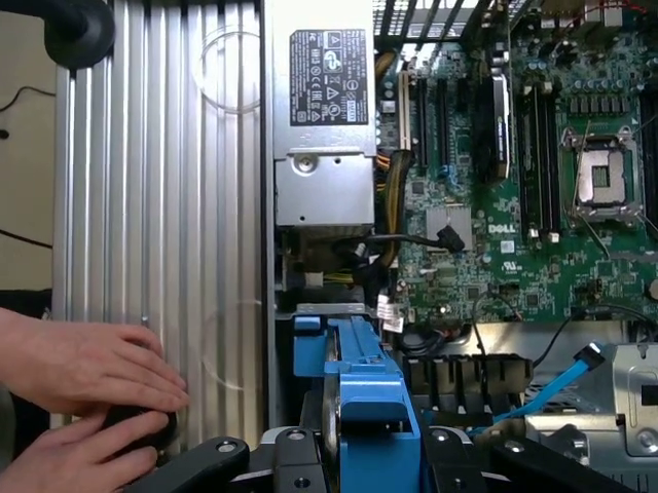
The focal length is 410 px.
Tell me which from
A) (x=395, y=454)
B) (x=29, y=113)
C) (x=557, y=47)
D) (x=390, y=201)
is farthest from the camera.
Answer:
(x=29, y=113)

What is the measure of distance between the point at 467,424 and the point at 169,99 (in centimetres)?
42.3

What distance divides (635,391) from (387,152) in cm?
29.1

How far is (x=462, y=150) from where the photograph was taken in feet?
1.340

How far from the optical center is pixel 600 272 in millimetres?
401

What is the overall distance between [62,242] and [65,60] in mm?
199

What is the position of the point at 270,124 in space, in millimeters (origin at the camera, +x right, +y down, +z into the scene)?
(-37, -81, 258)

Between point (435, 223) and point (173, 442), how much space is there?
35.0 centimetres

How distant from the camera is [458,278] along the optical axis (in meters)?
0.403

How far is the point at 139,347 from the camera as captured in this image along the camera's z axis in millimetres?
386

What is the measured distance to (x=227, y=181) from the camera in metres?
0.433

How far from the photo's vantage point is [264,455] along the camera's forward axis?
9.9 centimetres

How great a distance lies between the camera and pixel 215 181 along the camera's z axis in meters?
0.433

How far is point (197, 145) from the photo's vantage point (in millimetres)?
436

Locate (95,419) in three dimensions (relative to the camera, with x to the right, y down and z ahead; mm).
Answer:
(-211, 153, 363)

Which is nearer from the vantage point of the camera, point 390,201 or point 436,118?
point 390,201

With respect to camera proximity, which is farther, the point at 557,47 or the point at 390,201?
the point at 557,47

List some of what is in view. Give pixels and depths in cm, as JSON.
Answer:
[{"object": "ribbed grey panel", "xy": [163, 204], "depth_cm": 43.3}]
